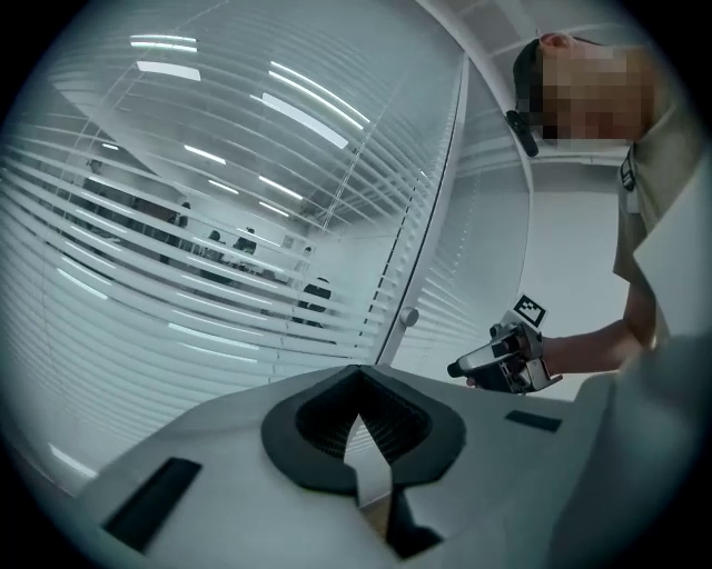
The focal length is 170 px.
the spot at column 407, row 385 compared to the spot at column 429, row 150, nearer:
the spot at column 407, row 385
camera depth of the spot at column 310, row 356:
215 millimetres
depth reading for the spot at column 445, row 188:
276 millimetres
lens-to-spot at column 211, row 335 distance:
147 millimetres
